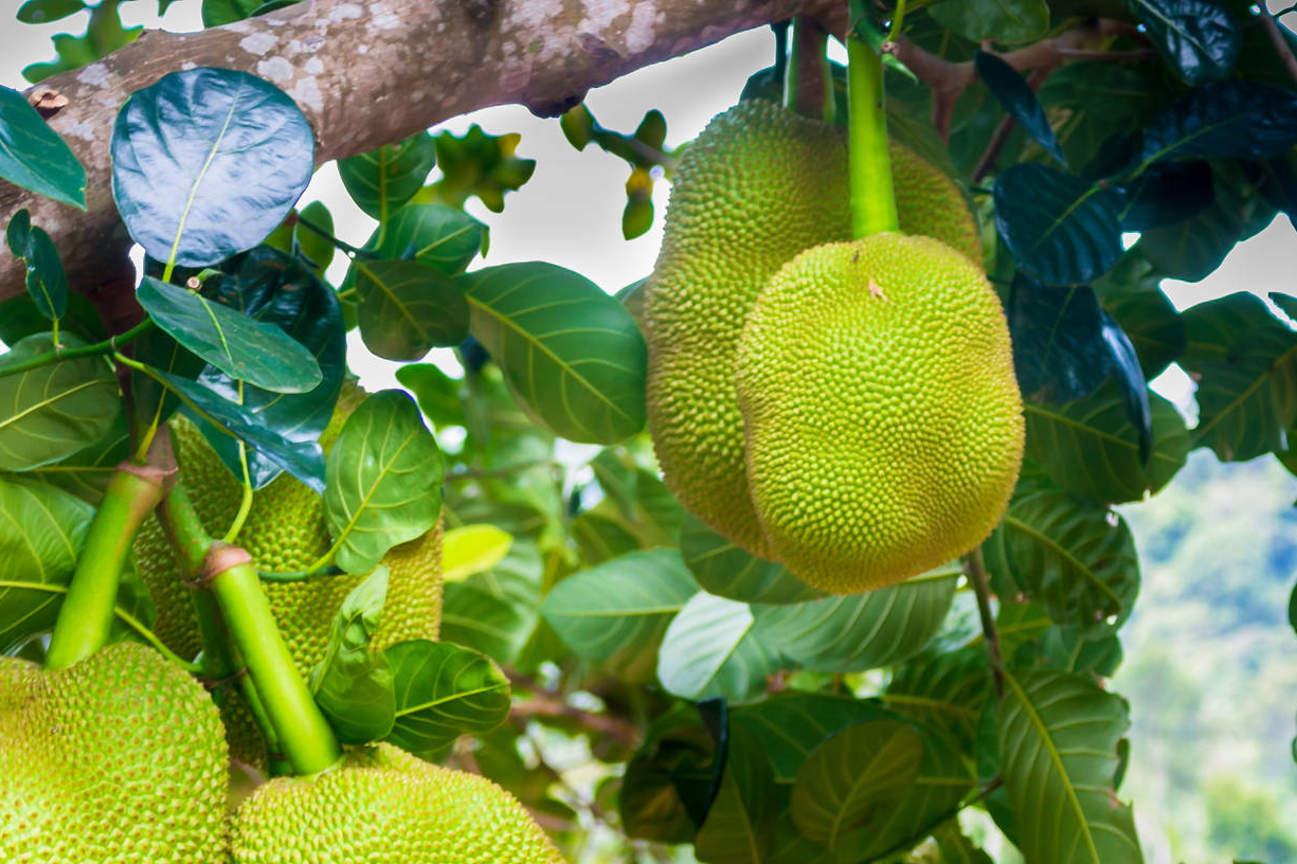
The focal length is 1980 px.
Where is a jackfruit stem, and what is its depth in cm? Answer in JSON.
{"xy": [269, 663], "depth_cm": 92.1}
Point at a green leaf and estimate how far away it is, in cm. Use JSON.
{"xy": [1073, 799], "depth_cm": 115.5}
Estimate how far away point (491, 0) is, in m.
0.998
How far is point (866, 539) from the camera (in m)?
0.961
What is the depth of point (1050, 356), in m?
1.103
